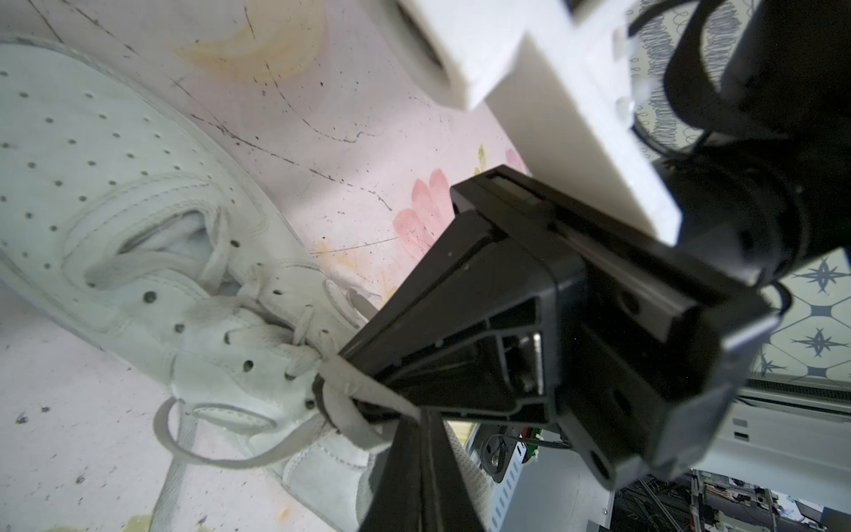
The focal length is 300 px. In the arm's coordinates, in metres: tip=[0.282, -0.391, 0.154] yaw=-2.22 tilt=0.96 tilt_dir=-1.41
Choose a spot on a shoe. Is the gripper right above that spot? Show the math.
Shoe: at (149, 246)
Where the gripper would land: (267, 370)
Gap right in the picture ≈ -0.067 m
Gap up in the picture ≈ 0.056 m
Picture right, in the arm's axes = (cos(yaw), sin(yaw)) = (cos(-2.22), sin(-2.22)) = (-0.605, -0.797)
Picture up, in the arm's axes = (-sin(yaw), cos(yaw)) = (0.797, -0.605)
Move = gap right · picture right + gap up · picture up = -0.067 · (-0.605, -0.797) + 0.056 · (0.797, -0.605) = (0.085, 0.020) m
Target = tip + move = (0.282, -0.391) + (0.085, 0.020) = (0.367, -0.371) m
Distance to move = √(0.085² + 0.020²) = 0.087 m
Lined up (within 0.02 m)? 0.087 ≥ 0.02, so no
